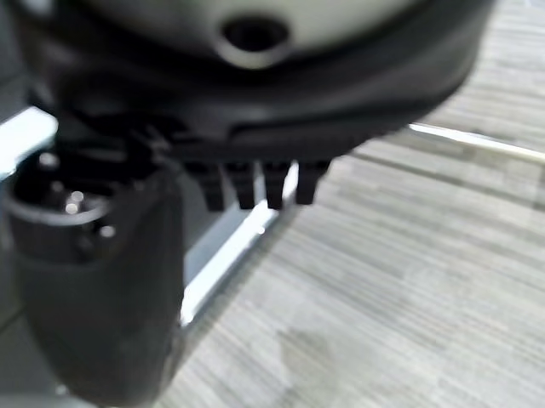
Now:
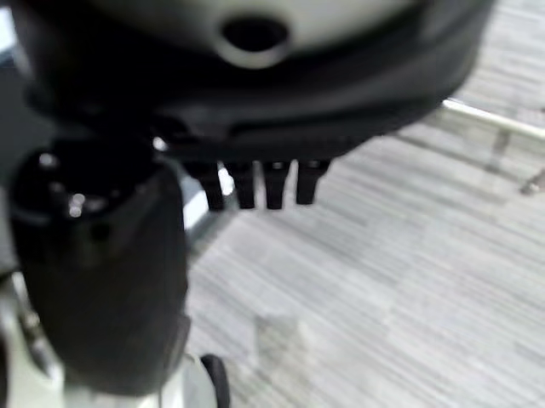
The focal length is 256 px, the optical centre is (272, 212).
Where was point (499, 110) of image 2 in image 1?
[539, 138]
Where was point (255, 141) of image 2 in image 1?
on the gripper
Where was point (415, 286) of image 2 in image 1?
[466, 353]
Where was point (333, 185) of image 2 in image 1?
[359, 231]
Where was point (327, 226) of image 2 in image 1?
[357, 278]
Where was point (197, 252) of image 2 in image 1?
[218, 308]
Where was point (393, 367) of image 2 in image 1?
out of view
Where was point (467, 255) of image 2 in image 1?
[525, 312]
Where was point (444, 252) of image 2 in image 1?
[496, 308]
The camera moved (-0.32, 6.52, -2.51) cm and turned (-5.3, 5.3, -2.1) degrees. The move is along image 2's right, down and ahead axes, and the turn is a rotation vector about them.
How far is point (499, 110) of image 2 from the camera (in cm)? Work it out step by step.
Same point in image 1: (539, 138)
Lens distortion: small
Corrected for the turn = (539, 138) rotated by (5.3, -5.3, 2.1) degrees = (503, 128)
Shift in y = 128 − 110 = 18 px
Pixels from centre = 128 − 212 = -84 px
Depth = (focal length × move down − pixels from centre × move ahead) / shift = (256 × 6.52 − (-84) × (-2.51)) / 18 = (1669.12 − 210.84) / 18 = 1458.28 / 18 = 81.0 cm
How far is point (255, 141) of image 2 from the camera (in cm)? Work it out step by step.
Same point in image 1: it moves with the camera, so can't triangulate
Depth ≈ 6.2 cm
